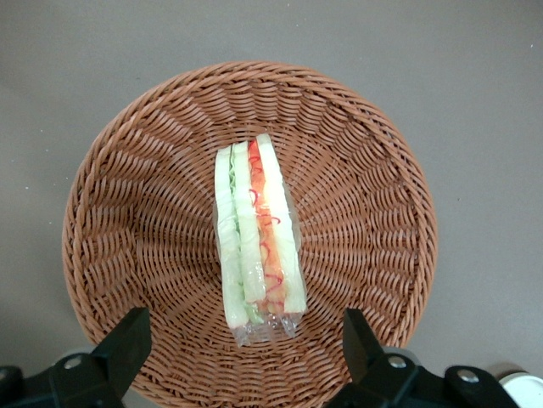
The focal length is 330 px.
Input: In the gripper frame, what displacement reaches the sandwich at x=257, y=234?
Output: Right 0.1 in, then up 1.1 in, then forward 2.0 in
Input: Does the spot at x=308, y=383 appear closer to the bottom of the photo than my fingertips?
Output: Yes
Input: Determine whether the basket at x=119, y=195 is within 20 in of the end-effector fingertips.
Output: Yes
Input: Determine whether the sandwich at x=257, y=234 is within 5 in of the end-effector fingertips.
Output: Yes
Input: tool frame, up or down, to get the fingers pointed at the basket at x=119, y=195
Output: Up
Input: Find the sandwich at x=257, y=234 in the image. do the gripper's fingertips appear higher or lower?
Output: Lower
